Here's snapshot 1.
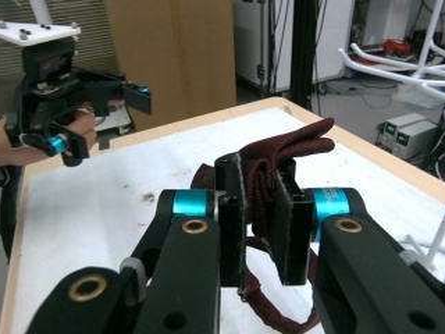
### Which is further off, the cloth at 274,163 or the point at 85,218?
The point at 85,218.

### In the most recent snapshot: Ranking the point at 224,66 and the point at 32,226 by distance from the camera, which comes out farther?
The point at 224,66.

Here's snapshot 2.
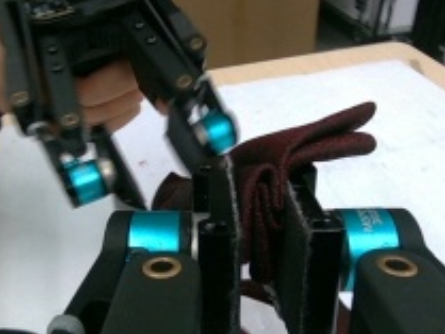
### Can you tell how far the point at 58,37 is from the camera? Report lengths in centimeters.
19.7 cm.

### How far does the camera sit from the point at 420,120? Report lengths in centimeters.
50.1 cm.

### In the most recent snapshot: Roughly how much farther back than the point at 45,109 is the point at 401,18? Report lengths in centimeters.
187.9 cm.

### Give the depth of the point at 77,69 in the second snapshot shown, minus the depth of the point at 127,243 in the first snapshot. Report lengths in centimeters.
-15.1 cm.

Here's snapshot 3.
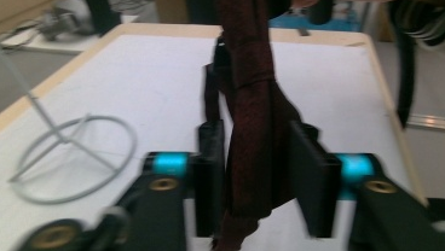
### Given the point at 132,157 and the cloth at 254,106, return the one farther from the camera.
The point at 132,157.

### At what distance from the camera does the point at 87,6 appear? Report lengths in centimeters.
175.4 cm.

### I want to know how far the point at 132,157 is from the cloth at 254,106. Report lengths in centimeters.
25.3 cm.

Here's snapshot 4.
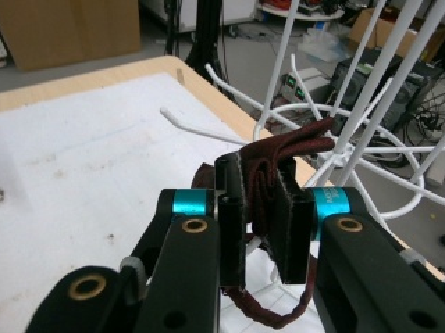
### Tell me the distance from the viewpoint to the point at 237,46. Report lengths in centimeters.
236.3 cm.

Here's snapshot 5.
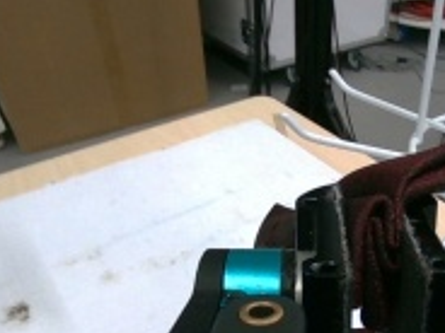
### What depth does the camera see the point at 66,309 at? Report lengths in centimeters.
44.0 cm.

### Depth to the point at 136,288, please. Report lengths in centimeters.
45.2 cm.

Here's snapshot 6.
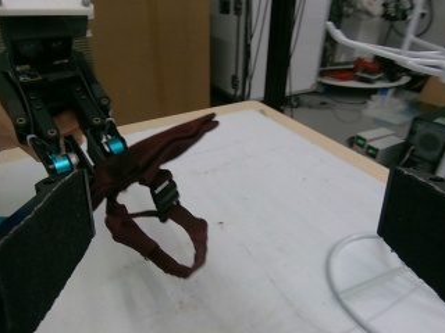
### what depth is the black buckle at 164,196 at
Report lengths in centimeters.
16.4 cm.

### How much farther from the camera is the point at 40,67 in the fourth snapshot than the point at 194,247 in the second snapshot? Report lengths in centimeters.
165.1 cm.

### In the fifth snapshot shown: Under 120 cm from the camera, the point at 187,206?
Yes.

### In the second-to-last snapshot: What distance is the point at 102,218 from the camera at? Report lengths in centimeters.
54.3 cm.

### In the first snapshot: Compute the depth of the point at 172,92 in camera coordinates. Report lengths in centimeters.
198.3 cm.

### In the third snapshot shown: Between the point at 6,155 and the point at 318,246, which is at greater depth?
The point at 6,155.

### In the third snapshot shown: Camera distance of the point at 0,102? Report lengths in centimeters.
159.4 cm.

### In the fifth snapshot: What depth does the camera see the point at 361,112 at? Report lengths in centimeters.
222.2 cm.

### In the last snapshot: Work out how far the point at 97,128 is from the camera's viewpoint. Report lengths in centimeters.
21.4 cm.

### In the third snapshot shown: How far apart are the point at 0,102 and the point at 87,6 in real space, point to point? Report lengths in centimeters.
79.9 cm.

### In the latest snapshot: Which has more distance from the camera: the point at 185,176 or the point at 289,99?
The point at 289,99.

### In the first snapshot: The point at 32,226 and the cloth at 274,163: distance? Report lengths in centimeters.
42.3 cm.

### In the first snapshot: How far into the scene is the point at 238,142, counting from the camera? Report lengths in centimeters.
56.3 cm.

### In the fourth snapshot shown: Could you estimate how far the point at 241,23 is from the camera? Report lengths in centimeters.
270.0 cm.

